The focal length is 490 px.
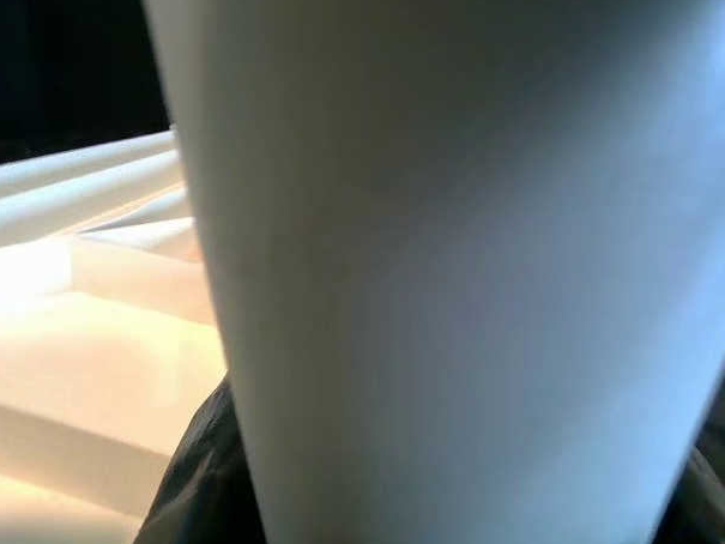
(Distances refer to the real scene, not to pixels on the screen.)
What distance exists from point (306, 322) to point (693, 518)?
0.05 metres

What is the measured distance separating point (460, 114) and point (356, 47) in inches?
0.45

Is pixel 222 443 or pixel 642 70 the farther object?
pixel 222 443

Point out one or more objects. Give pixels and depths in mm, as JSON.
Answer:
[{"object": "leg", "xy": [466, 261], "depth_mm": 49}]

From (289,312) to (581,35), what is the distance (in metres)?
0.04

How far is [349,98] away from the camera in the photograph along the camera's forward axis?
0.05 metres

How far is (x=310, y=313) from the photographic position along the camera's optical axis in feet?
0.18

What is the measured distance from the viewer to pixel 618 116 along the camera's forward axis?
0.04 metres

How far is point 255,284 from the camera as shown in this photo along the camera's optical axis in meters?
0.06

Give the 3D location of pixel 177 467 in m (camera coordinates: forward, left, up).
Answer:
(0.062, 0.023, -0.025)

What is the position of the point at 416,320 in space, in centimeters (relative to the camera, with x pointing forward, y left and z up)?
(5.2, -0.6, -0.5)

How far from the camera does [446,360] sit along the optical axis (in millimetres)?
53

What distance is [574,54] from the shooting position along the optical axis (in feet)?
0.14

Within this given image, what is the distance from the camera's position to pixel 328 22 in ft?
0.14

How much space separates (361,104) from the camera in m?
0.05
